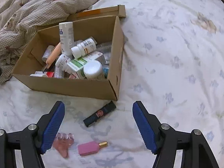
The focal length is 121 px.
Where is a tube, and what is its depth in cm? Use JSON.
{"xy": [99, 113], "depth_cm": 24.5}
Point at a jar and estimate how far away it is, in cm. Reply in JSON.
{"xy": [93, 69], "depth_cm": 23.6}
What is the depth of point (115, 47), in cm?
23.1
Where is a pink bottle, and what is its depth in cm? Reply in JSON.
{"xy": [88, 148], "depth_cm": 20.4}
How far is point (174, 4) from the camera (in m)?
0.397
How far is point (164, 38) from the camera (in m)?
0.305
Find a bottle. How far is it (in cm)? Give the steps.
Position in the image: (86, 48)
Edges: (72, 54), (96, 42)
Span in pixels = √((96 - 72)² + (54 - 42)²) = 27 px
True span ≈ 6.6 cm
Distance from the camera = focal length × true span / span in pixels = 121 × 6.6 / 27 = 29.6 cm
